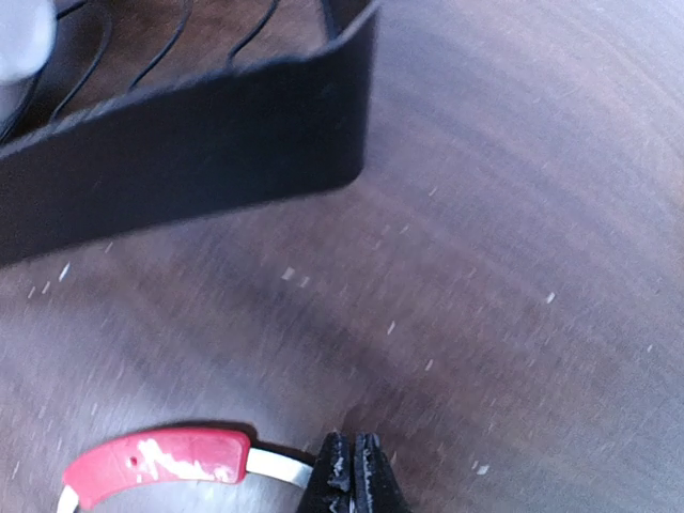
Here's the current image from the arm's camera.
Between point (x=406, y=237) and point (x=472, y=67), what's the distance in centimeters? Answer: 7.4 centimeters
Calculate the distance from point (x=589, y=478) to point (x=610, y=313). (Unit: centimeters) Answer: 5.9 centimeters
Find out if point (x=472, y=67) is farther than 26 centimeters from the camera
Answer yes or no. Answer: no
Between point (x=550, y=68) and point (x=589, y=478), what's closest to the camera? Answer: point (x=589, y=478)
What's the distance to point (x=275, y=388) from the camera position in centimeters? Answer: 10.0 centimeters
Does point (x=610, y=313) lie beyond 20 centimeters of the camera? Answer yes or no. Answer: no
What's the distance from my viewpoint to point (x=406, y=237) in centimeters? Answer: 10.8 centimeters
Need depth of point (x=273, y=428) from the camera. (Unit: centimeters) Answer: 9.7 centimeters
